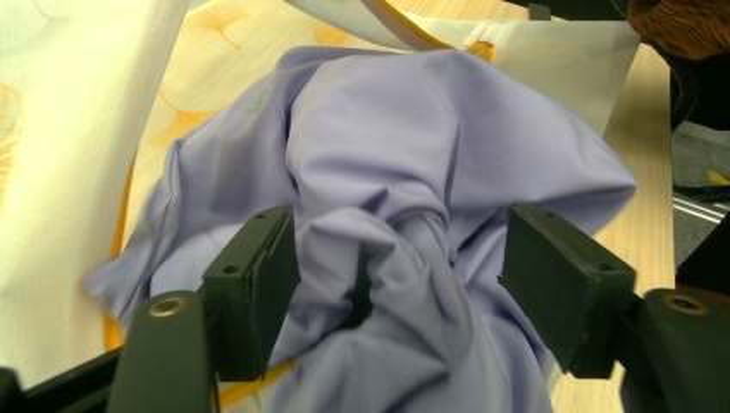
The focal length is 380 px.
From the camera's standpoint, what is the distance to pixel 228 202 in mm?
141

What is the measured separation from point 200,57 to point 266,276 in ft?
0.85

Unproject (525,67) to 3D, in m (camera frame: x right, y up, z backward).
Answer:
(0.117, 0.101, -0.270)

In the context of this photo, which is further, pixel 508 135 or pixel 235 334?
pixel 508 135

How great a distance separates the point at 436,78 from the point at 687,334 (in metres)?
0.12

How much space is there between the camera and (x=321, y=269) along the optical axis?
9.5cm

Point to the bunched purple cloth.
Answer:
(414, 172)

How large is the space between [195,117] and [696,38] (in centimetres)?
28.9

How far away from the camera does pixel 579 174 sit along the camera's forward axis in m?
0.13

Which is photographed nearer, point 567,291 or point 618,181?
point 567,291

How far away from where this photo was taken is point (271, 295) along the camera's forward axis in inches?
2.96

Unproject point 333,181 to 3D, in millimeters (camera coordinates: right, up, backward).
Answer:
(-9, 7, -102)

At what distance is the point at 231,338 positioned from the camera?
66mm

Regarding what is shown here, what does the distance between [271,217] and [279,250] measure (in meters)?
0.01

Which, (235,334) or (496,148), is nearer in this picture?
(235,334)

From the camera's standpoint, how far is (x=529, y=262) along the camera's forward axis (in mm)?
85

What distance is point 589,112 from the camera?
249 mm

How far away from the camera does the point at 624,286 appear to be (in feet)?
0.21
